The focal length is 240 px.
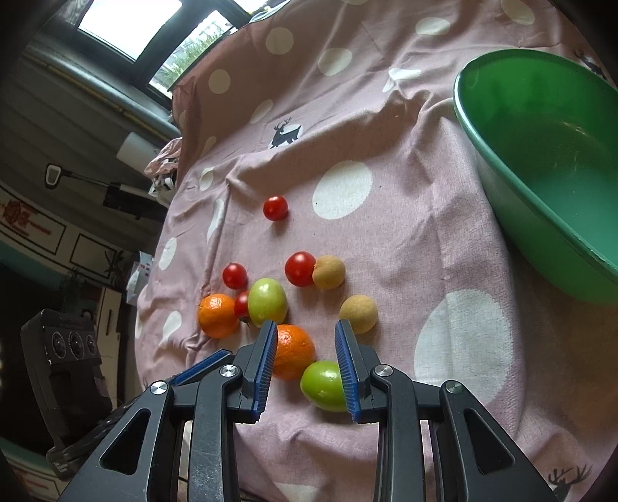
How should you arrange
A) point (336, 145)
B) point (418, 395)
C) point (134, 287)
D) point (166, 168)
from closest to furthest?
point (418, 395) → point (336, 145) → point (166, 168) → point (134, 287)

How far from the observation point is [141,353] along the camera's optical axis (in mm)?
361

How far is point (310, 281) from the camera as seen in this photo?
0.630 feet

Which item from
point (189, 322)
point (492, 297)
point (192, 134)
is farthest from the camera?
point (192, 134)

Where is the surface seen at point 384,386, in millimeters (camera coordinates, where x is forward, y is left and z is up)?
(71, -26, -42)

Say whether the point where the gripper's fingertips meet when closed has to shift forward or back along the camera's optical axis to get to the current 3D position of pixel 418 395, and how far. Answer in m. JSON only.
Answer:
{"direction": "back", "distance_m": 0.061}

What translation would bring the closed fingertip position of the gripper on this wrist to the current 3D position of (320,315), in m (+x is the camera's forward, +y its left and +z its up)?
(0.056, -0.008, -0.003)

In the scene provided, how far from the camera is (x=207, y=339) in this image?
0.764 feet

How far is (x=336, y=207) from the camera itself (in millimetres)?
218

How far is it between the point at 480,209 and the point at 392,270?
0.075m

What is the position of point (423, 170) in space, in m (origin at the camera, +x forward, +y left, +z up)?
(0.160, -0.089, 0.074)

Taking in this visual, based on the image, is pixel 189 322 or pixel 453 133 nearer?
pixel 453 133

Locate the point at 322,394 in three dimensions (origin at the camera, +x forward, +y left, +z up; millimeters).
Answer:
(126, -8, -76)

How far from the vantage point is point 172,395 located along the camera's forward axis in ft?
0.213

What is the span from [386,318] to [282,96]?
44.3cm

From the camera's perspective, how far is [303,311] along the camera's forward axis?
7.75 inches

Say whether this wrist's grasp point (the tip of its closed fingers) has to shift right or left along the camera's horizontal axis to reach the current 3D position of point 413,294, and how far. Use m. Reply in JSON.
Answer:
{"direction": "right", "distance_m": 0.068}

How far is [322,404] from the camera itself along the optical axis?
12.7cm

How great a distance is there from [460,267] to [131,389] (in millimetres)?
2168

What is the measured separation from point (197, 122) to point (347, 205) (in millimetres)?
552

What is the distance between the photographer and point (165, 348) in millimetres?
297

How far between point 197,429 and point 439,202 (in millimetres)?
172

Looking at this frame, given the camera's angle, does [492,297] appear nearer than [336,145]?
Yes

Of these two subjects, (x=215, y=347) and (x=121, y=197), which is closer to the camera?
(x=215, y=347)

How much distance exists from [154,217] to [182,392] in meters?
1.452

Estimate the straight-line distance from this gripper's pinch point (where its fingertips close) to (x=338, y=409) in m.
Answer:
0.053

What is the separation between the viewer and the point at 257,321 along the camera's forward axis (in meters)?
0.188
